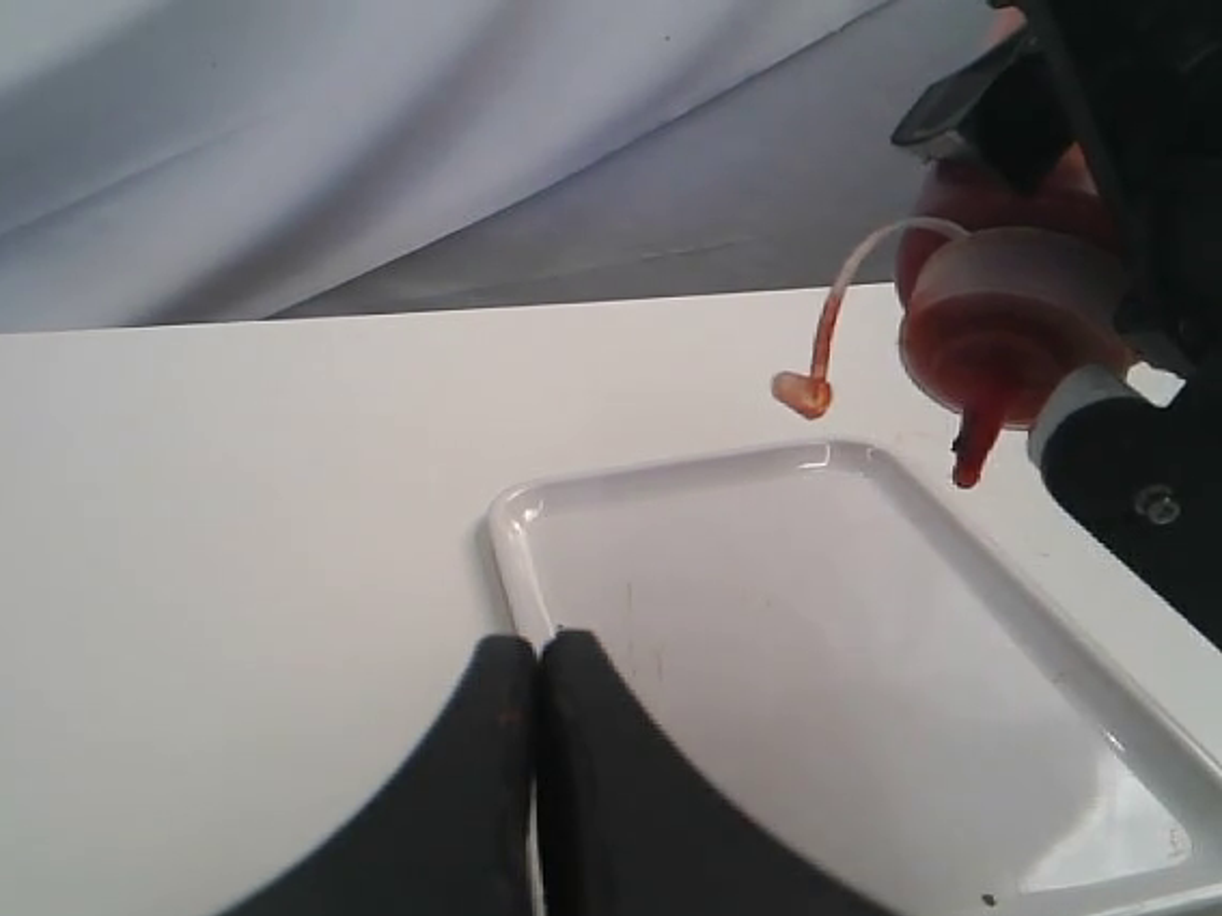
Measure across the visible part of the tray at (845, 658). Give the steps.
True span ≈ 26.1 cm
Edge pixels: (618, 473), (1167, 914)
Span in pixels = √((1167 - 618)² + (914 - 473)²) = 704 px
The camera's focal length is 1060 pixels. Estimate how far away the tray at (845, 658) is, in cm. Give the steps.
Distance = focal length · true span / span in pixels = 1060 · 26.1 / 704 = 39.3 cm
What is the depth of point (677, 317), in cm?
64.5
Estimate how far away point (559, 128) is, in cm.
81.6
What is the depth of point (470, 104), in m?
0.806
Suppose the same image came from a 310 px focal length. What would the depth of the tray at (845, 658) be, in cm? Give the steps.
Distance = focal length · true span / span in pixels = 310 · 26.1 / 704 = 11.5 cm
